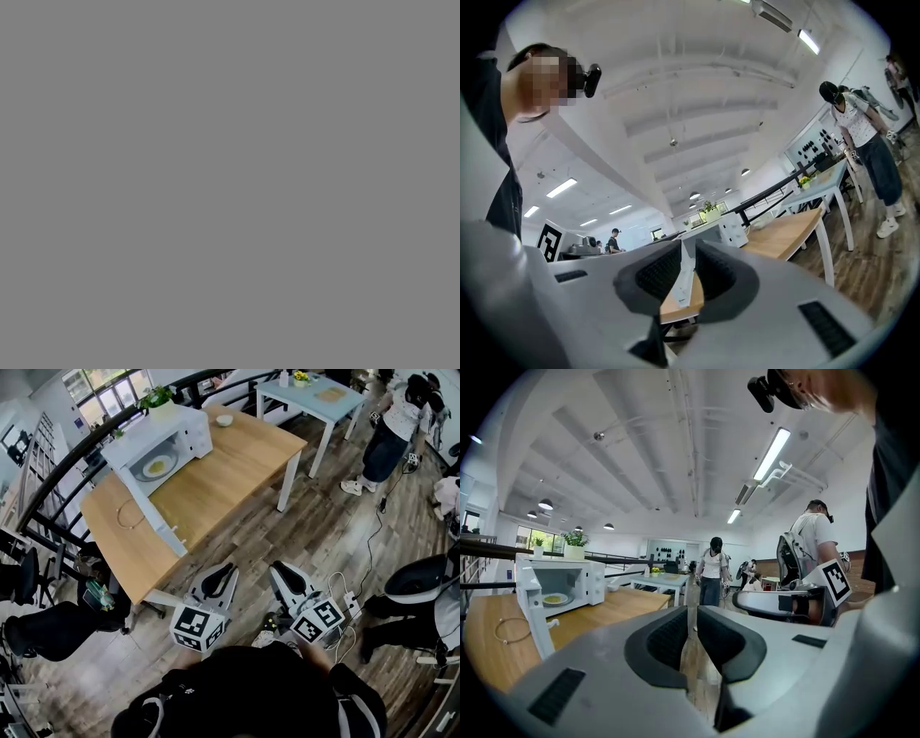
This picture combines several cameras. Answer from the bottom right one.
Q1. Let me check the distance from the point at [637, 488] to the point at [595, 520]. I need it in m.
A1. 3.75 m

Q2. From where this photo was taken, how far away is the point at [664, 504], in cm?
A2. 465 cm

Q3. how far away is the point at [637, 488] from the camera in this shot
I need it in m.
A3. 3.51 m

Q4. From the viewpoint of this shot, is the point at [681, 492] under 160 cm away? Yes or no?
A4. no

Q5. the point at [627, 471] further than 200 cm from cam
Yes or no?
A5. yes

